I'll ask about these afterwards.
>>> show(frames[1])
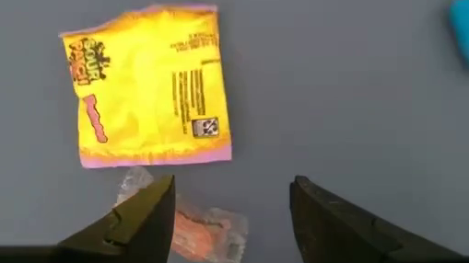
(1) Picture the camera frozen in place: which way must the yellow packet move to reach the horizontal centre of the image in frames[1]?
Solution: Right.
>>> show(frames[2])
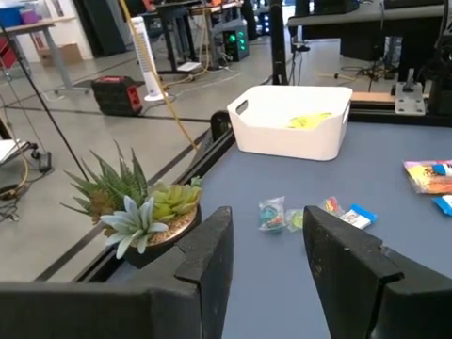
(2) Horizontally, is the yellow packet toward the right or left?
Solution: Right.
